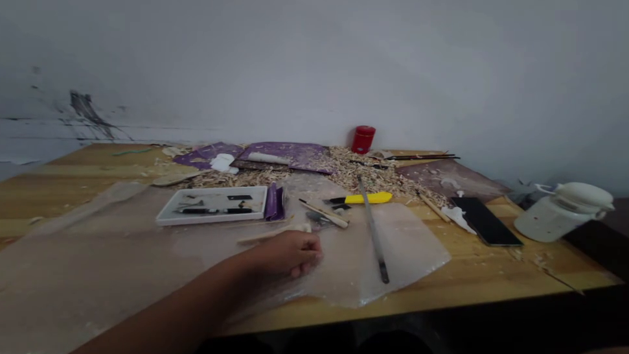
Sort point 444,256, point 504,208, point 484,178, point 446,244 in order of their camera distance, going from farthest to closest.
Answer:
point 484,178
point 504,208
point 446,244
point 444,256

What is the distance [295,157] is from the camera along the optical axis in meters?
0.629

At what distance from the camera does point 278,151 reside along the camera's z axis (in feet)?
2.186

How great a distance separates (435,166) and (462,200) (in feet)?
0.668

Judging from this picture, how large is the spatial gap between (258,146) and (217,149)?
12.5cm

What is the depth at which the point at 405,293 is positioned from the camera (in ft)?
1.028

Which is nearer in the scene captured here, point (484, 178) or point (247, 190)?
point (247, 190)

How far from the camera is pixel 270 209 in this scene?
1.425 feet

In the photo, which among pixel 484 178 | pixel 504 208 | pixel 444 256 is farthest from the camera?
pixel 484 178

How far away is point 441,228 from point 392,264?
0.548 ft

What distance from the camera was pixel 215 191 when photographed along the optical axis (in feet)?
1.650

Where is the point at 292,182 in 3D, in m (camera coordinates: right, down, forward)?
(-0.053, 0.016, 0.538)

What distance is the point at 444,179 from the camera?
23.04 inches

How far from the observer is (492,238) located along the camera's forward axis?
51.0 cm

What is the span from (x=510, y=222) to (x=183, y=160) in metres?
0.875

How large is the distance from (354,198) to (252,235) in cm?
23.1

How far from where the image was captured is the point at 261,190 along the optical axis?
0.503m

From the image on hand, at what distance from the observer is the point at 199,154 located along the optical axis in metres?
0.654

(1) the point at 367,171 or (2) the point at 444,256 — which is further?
(1) the point at 367,171

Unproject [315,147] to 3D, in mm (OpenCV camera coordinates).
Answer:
(4, -138, 714)

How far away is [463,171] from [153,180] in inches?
35.65

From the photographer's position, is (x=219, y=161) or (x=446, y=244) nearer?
(x=446, y=244)

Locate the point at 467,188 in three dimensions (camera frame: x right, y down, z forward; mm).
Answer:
(445, 45, 549)
